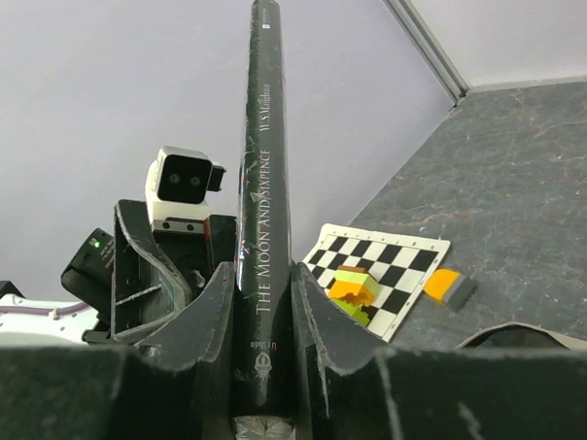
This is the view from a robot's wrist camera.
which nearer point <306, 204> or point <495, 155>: Point <495, 155>.
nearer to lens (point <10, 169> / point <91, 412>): Point <91, 412>.
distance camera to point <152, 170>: 35.9 centimeters.
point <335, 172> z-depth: 89.4 centimeters.
